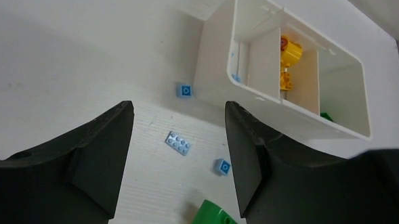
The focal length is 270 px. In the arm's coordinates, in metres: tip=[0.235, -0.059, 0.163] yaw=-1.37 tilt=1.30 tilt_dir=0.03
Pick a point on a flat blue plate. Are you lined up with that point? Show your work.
Flat blue plate: pixel (177, 144)
Going straight down, the gripper lands at: (108, 140)
Error right in the image ~ 0.082 m
Error up in the image ~ -0.001 m
Image right, in the arm's axes = (cos(yaw), sin(yaw)) = (cos(-1.37), sin(-1.37)) = (0.199, -0.980)
Image up, in the arm's axes = (-sin(yaw), cos(yaw)) = (0.980, 0.199)
Move = error right * image right + error up * image up = 0.082 * (0.199, -0.980) + (-0.001) * (0.980, 0.199) = (0.015, -0.081) m
Goal = tip + move = (0.235, -0.059) + (0.015, -0.081) = (0.250, -0.140) m
Length of the move = sqrt(0.015**2 + (-0.081)**2) = 0.082 m
Lined up (within 0.02 m)? 0.082 >= 0.02, so no
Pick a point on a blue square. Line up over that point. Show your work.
Blue square: pixel (186, 91)
Going straight down, the gripper lands at: (108, 140)
Error right in the image ~ 0.090 m
Error up in the image ~ 0.066 m
Image right, in the arm's axes = (cos(yaw), sin(yaw)) = (cos(-1.37), sin(-1.37)) = (0.199, -0.980)
Image up, in the arm's axes = (-sin(yaw), cos(yaw)) = (0.980, 0.199)
Move = error right * image right + error up * image up = 0.090 * (0.199, -0.980) + 0.066 * (0.980, 0.199) = (0.083, -0.075) m
Goal = tip + move = (0.235, -0.059) + (0.083, -0.075) = (0.318, -0.134) m
Length of the move = sqrt(0.083**2 + (-0.075)**2) = 0.112 m
Lined up before moving (within 0.02 m)? 0.112 >= 0.02, so no
